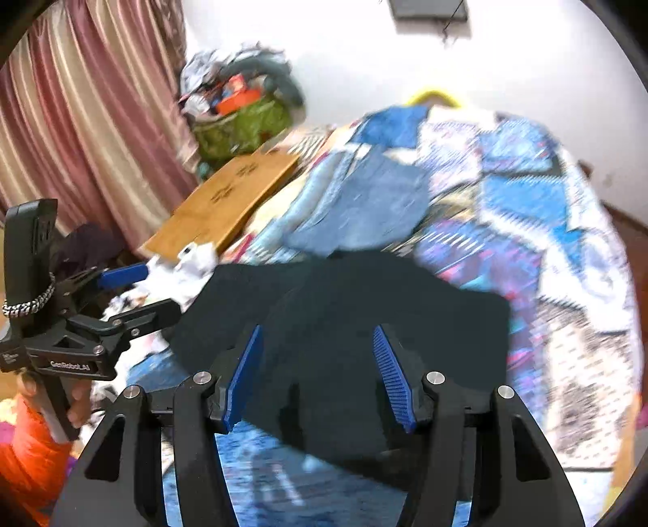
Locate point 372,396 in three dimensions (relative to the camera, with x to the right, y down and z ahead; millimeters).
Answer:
(42, 97, 170)

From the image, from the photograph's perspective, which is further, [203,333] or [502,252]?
[203,333]

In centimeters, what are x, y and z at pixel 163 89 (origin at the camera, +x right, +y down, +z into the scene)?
(-108.8, -127.7, 118.0)

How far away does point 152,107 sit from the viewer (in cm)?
116.6

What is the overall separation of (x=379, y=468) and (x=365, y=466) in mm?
10

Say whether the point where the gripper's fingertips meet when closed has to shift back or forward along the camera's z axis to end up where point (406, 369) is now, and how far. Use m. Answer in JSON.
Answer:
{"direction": "back", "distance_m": 0.050}

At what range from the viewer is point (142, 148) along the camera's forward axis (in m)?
1.175

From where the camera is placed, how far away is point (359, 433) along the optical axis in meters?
0.150

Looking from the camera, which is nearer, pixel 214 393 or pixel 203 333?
pixel 214 393

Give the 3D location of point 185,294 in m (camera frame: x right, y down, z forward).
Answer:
(-0.294, 0.057, 0.504)

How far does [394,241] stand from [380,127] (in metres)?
0.448

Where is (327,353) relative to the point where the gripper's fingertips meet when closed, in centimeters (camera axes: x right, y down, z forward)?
(0.8, 3.7, 8.1)

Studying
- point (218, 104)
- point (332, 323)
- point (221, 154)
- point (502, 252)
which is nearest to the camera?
point (332, 323)

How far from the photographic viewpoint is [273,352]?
22.1 cm

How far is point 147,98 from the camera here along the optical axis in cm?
110.9

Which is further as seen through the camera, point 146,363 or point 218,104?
point 218,104

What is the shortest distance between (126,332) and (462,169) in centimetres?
66.3

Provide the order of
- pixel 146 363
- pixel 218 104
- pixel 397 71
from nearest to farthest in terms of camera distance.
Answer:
1. pixel 146 363
2. pixel 397 71
3. pixel 218 104

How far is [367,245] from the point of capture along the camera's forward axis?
40.1 centimetres

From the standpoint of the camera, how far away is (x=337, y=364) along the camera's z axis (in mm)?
200

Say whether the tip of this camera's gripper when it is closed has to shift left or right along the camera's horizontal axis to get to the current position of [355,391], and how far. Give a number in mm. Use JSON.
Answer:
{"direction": "right", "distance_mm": 29}

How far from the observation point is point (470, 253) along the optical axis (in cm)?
27.4

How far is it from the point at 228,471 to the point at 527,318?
13.18 inches

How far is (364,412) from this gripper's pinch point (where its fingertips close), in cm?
8.4

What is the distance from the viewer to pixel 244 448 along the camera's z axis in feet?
0.506

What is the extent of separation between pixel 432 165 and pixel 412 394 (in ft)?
1.948
